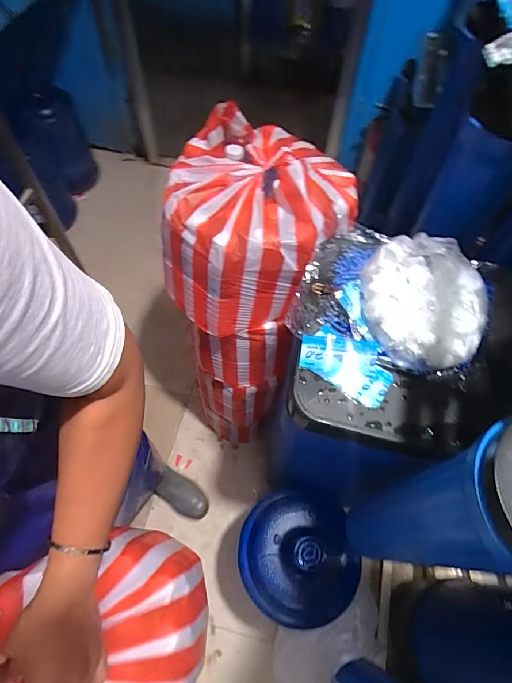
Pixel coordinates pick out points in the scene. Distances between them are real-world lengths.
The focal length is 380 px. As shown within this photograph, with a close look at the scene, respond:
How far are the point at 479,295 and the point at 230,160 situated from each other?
457 mm

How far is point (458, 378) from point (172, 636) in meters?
0.491

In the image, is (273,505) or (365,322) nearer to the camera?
(365,322)

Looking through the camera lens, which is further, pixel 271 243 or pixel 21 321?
pixel 271 243

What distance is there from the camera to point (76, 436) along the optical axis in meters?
0.333

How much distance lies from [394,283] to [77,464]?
415 millimetres

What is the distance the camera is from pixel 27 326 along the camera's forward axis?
8.62 inches

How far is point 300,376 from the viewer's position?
1.678 feet

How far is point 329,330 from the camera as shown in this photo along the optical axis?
1.742 ft

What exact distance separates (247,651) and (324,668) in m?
0.295

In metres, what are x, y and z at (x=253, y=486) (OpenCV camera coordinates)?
(-0.007, 0.468, 1.234)

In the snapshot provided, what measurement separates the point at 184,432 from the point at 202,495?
219 millimetres

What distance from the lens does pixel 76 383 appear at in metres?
0.286

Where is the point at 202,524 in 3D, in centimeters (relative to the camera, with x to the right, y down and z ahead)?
(-16.0, 54.9, 114.4)

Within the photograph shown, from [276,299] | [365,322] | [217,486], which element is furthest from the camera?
[217,486]

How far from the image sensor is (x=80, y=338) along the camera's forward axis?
0.871ft

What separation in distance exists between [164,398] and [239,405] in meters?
0.455

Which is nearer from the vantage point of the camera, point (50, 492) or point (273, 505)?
point (50, 492)

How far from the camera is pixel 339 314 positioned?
21.91 inches

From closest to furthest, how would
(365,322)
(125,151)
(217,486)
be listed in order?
(365,322) → (217,486) → (125,151)

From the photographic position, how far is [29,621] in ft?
1.172

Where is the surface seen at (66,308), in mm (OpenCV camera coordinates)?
(-122, -21, 245)

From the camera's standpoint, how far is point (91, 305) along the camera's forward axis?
0.280 meters
